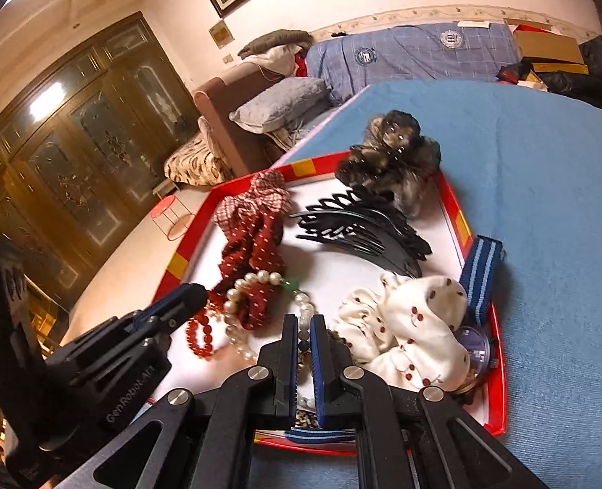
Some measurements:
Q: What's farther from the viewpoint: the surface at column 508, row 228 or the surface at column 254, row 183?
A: The surface at column 254, row 183
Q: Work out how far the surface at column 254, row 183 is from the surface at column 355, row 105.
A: Around 0.296 m
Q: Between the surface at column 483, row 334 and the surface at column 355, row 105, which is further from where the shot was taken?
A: The surface at column 355, row 105
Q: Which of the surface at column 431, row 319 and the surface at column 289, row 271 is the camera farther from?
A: The surface at column 289, row 271
